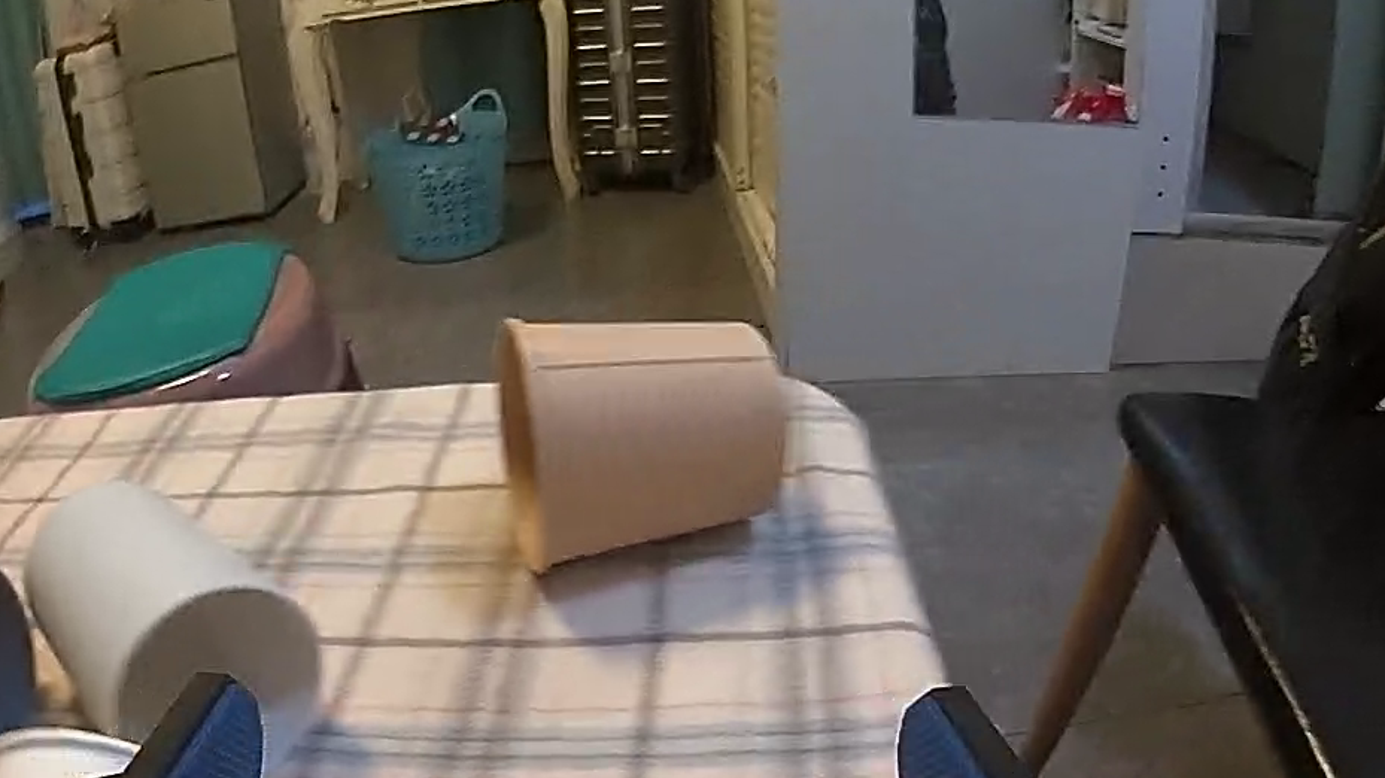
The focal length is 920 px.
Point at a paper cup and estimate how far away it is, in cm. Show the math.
Position in the image: (638, 435)
Edges: (635, 324), (652, 539)
Apparent span = √((652 − 635)² + (539 − 324)²) = 216 px
Real span ≈ 7.3 cm
Depth = focal length × real span ÷ apparent span = 920 × 7.3 ÷ 216 = 31.1 cm
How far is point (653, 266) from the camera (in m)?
2.00
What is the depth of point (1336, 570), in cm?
36.0
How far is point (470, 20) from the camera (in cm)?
243.1
